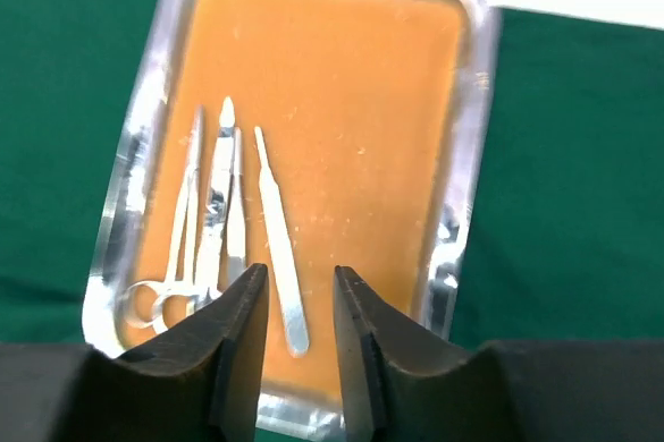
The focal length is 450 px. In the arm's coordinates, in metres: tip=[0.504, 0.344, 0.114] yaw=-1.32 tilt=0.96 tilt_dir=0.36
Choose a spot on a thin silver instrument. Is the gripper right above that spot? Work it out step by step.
Thin silver instrument: at (278, 240)
Going straight down, the gripper lands at: (320, 260)
Gap right in the picture ≈ -0.022 m
Gap up in the picture ≈ 0.011 m
Picture right, in the arm's axes = (cos(yaw), sin(yaw)) = (cos(-1.32), sin(-1.32)) = (0.248, -0.969)
Picture up, in the arm's axes = (-sin(yaw), cos(yaw)) = (0.969, 0.248)
Move = gap right × picture right + gap up × picture up = -0.022 × (0.248, -0.969) + 0.011 × (0.969, 0.248) = (0.005, 0.024) m
Goal = tip + move = (0.504, 0.344) + (0.005, 0.024) = (0.509, 0.368) m
Length of the move = √(0.005² + 0.024²) = 0.025 m
Lined up (within 0.02 m)? 0.025 ≥ 0.02, so no
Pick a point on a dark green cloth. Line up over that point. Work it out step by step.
Dark green cloth: at (44, 20)
Going straight down, the gripper lands at: (320, 260)
Gap right in the picture ≈ -0.173 m
Gap up in the picture ≈ 0.147 m
Picture right, in the arm's axes = (cos(yaw), sin(yaw)) = (cos(-1.32), sin(-1.32)) = (0.248, -0.969)
Picture up, in the arm's axes = (-sin(yaw), cos(yaw)) = (0.969, 0.248)
Move = gap right × picture right + gap up × picture up = -0.173 × (0.248, -0.969) + 0.147 × (0.969, 0.248) = (0.100, 0.204) m
Goal = tip + move = (0.504, 0.344) + (0.100, 0.204) = (0.604, 0.548) m
Length of the move = √(0.100² + 0.204²) = 0.227 m
Lined up to begin with (within 0.02 m)? 0.227 ≥ 0.02, so no
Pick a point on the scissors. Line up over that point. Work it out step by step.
Scissors: at (170, 287)
Going straight down, the gripper lands at: (320, 260)
Gap right in the picture ≈ -0.082 m
Gap up in the picture ≈ -0.015 m
Picture right, in the arm's axes = (cos(yaw), sin(yaw)) = (cos(-1.32), sin(-1.32)) = (0.248, -0.969)
Picture up, in the arm's axes = (-sin(yaw), cos(yaw)) = (0.969, 0.248)
Move = gap right × picture right + gap up × picture up = -0.082 × (0.248, -0.969) + (-0.015) × (0.969, 0.248) = (-0.035, 0.076) m
Goal = tip + move = (0.504, 0.344) + (-0.035, 0.076) = (0.469, 0.420) m
Length of the move = √((-0.035)² + 0.076²) = 0.084 m
Lined up to begin with (within 0.02 m)? 0.084 ≥ 0.02, so no
